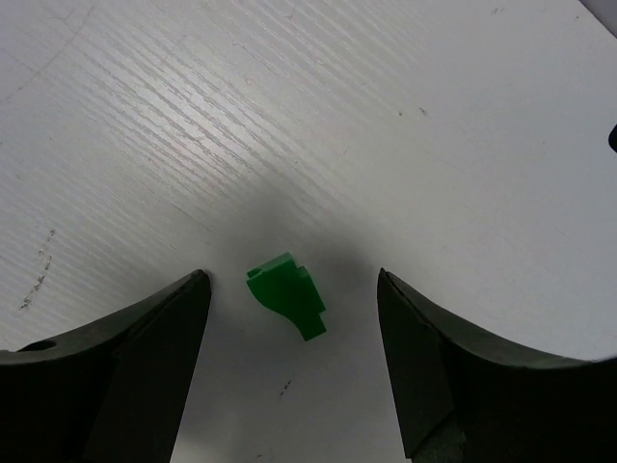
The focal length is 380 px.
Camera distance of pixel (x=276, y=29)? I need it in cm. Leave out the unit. 14.5
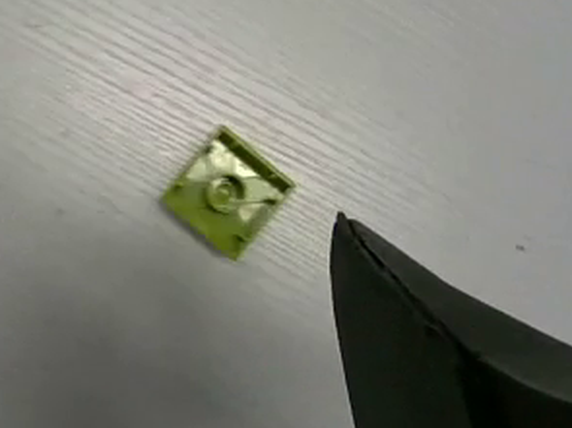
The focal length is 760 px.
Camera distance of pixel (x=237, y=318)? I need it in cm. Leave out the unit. 26.7
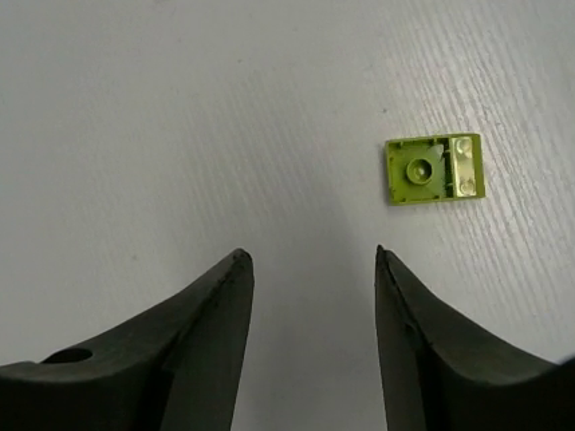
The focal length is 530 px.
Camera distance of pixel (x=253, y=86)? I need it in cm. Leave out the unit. 28.5
